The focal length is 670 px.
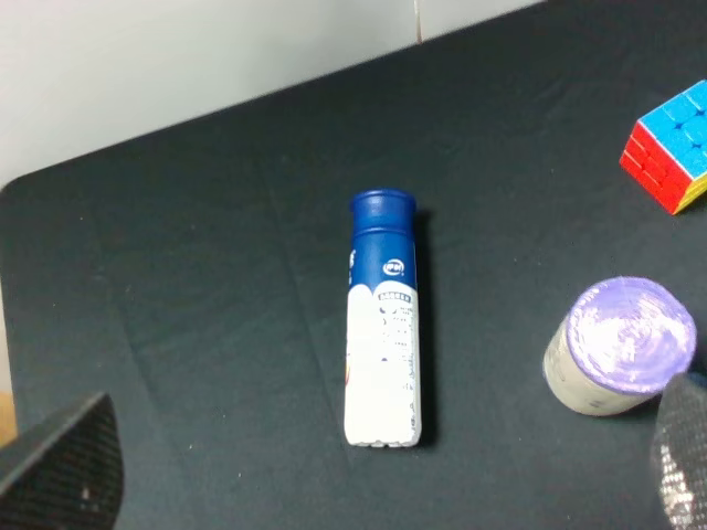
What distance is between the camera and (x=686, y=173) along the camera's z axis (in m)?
0.448

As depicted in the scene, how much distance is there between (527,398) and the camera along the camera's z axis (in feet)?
1.528

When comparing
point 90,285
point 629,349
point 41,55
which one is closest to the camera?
point 629,349

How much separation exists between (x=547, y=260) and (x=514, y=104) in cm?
13.5

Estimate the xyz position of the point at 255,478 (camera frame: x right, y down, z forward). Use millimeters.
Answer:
(-67, 152, 473)

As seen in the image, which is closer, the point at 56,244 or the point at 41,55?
the point at 41,55

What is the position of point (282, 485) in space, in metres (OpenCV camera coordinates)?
(-0.048, 0.155, 0.469)

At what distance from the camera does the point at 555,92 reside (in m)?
0.542

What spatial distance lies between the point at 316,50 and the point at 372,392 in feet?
0.962

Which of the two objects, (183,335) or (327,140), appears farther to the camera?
(327,140)

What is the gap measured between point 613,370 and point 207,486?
286 millimetres

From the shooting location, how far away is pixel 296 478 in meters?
0.469

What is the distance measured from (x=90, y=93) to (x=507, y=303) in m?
0.361

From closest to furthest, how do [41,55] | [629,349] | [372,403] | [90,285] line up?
[629,349] < [372,403] < [41,55] < [90,285]

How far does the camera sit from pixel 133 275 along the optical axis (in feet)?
1.767

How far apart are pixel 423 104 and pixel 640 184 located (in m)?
0.179

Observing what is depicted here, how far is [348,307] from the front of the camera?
466mm

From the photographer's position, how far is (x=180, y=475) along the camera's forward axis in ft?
1.577

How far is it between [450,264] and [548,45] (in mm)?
206

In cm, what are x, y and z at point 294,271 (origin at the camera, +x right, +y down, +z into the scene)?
(-4.5, 0.7, 52.1)

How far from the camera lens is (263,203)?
1.786 ft

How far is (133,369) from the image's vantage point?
0.512 meters
